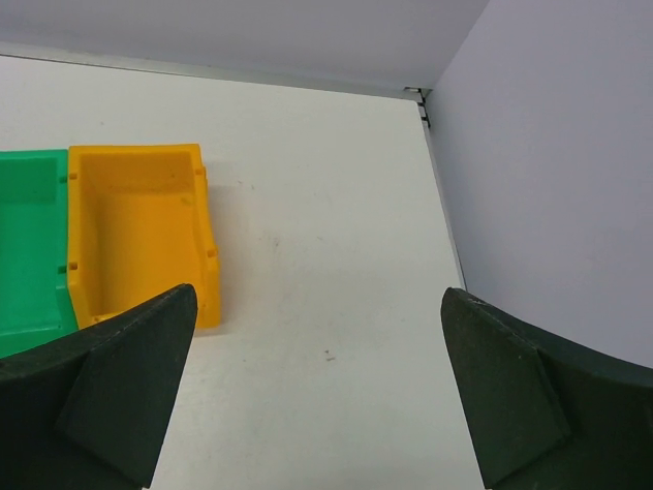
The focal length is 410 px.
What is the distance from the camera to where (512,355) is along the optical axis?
0.306 ft

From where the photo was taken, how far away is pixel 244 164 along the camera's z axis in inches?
20.23

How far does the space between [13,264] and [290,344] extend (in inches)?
11.35

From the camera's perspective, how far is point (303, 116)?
56.9 centimetres

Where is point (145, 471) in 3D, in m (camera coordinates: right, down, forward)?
(-0.048, 0.060, 0.107)

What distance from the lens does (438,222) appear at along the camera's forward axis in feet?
1.813

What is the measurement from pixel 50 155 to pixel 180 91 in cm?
21.1

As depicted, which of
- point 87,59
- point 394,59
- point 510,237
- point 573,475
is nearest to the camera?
point 573,475

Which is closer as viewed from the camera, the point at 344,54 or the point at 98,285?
the point at 98,285

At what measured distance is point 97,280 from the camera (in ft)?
1.260

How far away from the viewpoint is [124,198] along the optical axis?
17.20 inches

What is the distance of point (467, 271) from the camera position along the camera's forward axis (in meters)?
0.554

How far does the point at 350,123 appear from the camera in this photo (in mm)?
586

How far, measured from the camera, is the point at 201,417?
387 mm

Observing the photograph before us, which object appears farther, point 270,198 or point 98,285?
point 270,198

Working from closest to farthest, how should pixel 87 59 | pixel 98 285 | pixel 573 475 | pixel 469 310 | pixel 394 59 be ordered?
pixel 573 475, pixel 469 310, pixel 98 285, pixel 87 59, pixel 394 59

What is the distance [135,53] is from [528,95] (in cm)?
50.9

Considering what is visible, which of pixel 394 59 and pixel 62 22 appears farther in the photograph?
pixel 394 59

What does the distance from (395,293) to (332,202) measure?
140 mm

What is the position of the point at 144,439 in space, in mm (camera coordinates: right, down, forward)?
(-48, 51, 105)

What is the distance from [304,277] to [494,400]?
0.375m

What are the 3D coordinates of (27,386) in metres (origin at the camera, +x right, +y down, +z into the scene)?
(-0.047, 0.022, 0.064)

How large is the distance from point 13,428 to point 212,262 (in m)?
0.315
